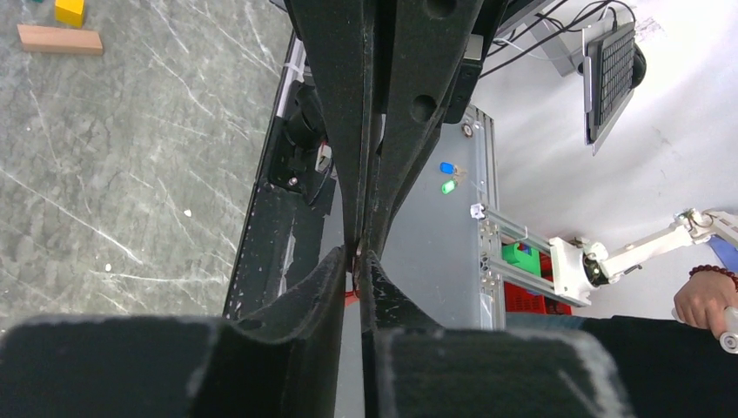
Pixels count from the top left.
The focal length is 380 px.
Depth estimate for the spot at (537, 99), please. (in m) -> Roughly 1.118 m.
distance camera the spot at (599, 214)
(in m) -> Its depth is about 1.841 m.
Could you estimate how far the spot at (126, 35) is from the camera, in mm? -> 499 mm from the camera.
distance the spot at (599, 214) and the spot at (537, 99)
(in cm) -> They're about 102.4 cm apart.
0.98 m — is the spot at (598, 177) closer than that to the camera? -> No
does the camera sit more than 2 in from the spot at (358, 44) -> Yes
